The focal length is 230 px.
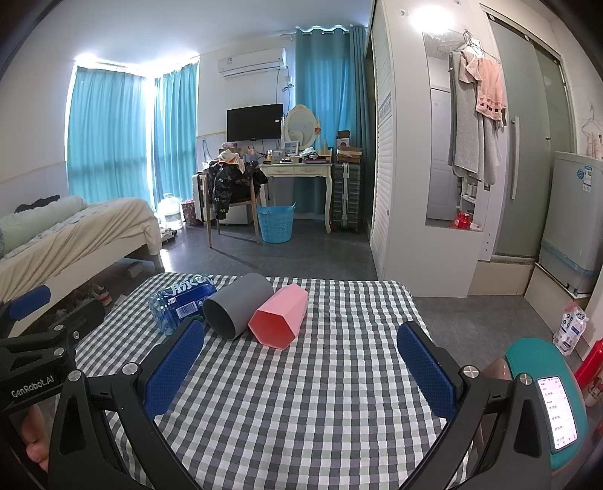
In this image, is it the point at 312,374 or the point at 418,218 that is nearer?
the point at 312,374

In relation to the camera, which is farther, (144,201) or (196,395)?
(144,201)

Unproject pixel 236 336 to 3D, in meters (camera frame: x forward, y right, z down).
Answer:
(0.304, -0.092, 0.117)

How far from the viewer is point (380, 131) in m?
1.52

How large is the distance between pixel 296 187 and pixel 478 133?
6.937ft

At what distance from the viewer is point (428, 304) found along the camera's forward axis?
1201 mm

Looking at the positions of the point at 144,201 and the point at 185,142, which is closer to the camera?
the point at 144,201

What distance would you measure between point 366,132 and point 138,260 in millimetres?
2596

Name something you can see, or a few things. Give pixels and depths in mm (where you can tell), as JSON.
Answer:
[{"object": "grey round cup", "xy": [236, 307], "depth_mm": 306}, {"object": "pink hexagonal cup", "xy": [281, 319], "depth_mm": 285}, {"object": "blue water bottle", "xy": [181, 303]}, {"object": "checked tablecloth", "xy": [302, 396], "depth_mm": 233}]

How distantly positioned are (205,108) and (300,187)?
179.6 cm

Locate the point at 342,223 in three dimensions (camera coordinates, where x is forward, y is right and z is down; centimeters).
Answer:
(237.1, 42.5, -31.0)

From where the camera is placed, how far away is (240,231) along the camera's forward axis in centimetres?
243.2

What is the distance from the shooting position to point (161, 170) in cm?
308.3

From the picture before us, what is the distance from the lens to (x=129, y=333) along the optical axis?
302 millimetres

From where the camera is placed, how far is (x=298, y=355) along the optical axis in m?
0.30

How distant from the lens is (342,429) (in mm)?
189

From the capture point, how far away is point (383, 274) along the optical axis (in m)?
1.27

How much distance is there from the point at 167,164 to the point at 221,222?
62.34 inches
